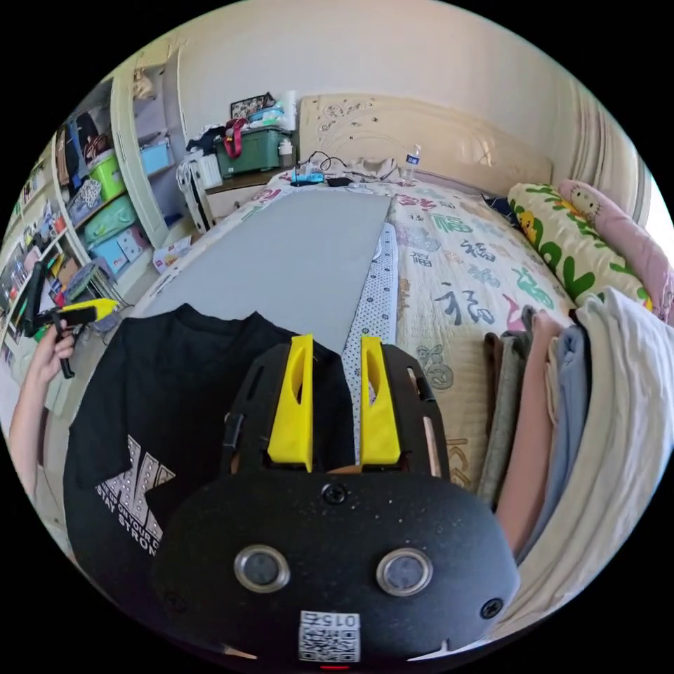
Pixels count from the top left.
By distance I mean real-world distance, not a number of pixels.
Euclidean distance the point at (x=470, y=328) to the point at (x=193, y=468) ... 454 mm
the point at (x=443, y=358) distance to camera ... 265 mm
closest between the point at (x=444, y=361) and the point at (x=498, y=409) ... the point at (x=498, y=409)
the point at (x=470, y=328) z distance from camera ... 294 mm
which nearer the point at (x=193, y=468) or the point at (x=305, y=312) ... the point at (x=193, y=468)
